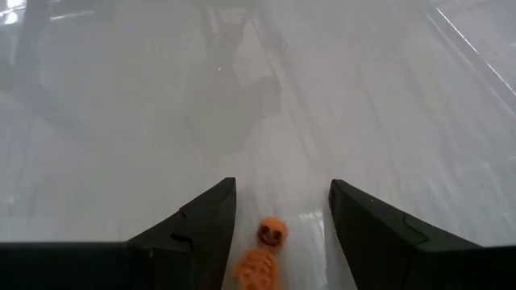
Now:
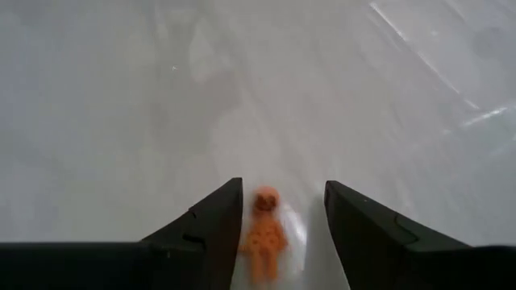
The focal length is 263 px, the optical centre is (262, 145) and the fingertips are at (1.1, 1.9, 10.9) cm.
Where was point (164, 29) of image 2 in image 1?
[217, 31]
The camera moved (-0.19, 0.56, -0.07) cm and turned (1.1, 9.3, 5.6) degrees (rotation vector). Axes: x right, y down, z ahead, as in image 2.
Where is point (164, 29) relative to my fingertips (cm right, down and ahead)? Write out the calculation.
Match in image 1: (217, 31)
Lens distortion: small
Without the rotation = (217, 31) rotated by (-1.1, -9.3, -5.6) degrees = (161, 39)
Disparity in y = 39 - 29 = 10 px
Pixels from centre = 39 - 145 = -106 px
Depth = (focal length * move down - pixels from centre * move ahead) / disparity = (263 * 0.56 - (-106) * (-0.07)) / 10 = (147.28 - 7.42) / 10 = 139.86 / 10 = 14.0 cm
Right of the camera = (x - centre x) * depth / focal length = (164 - 262) * 14.0 / 263 = -5.2 cm
Down from the camera = (y - centre y) * depth / focal length = (29 - 145) * 14.0 / 263 = -6.2 cm
From the fingertips = (right, down, depth) - fingertips = (-5.2, -6.2, 14.0) - (1.1, 1.9, 10.9) = (-6.3, -8.1, 3.1) cm
Is that point where the fingertips would close? no
